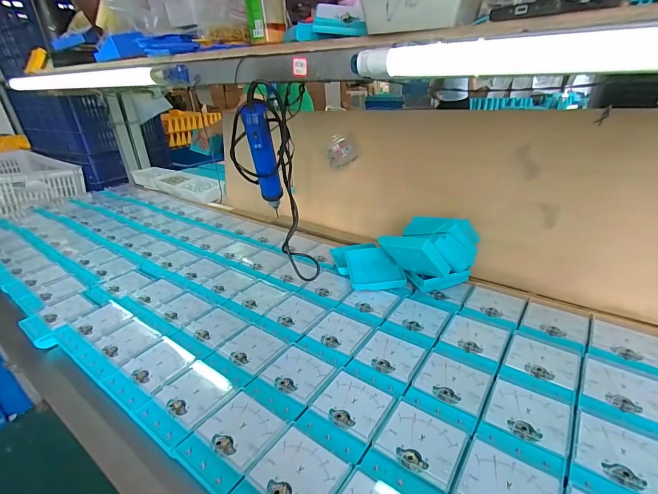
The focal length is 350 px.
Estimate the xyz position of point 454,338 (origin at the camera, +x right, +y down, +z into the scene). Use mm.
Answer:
(215, 157, 587)

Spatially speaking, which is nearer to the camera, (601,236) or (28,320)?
(601,236)

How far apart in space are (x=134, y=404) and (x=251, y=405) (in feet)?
0.575

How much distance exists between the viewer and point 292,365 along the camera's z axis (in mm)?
556

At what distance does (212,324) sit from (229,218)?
0.528m

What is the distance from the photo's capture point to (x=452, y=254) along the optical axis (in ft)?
2.103

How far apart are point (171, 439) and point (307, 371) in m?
0.201

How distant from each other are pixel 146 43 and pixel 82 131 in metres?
1.008

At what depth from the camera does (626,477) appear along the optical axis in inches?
14.74

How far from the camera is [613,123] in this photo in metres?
0.542

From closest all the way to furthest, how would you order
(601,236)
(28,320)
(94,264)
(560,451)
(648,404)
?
(560,451), (648,404), (601,236), (28,320), (94,264)

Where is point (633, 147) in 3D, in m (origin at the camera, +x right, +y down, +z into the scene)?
(0.476, -0.154, 0.535)

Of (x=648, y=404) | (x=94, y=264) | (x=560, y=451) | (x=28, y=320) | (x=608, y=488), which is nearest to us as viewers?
(x=608, y=488)

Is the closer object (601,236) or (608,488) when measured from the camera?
(608,488)

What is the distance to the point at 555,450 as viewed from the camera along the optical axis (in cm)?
41.0

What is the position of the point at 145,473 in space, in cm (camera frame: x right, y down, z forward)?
(-21.9, 27.0, 41.6)

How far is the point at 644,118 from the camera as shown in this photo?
20.16 inches

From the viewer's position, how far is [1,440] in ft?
4.412

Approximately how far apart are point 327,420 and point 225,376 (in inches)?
7.13

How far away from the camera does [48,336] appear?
26.28 inches

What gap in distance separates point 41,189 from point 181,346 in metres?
1.341

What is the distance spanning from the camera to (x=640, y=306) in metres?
0.588

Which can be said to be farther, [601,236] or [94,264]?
[94,264]
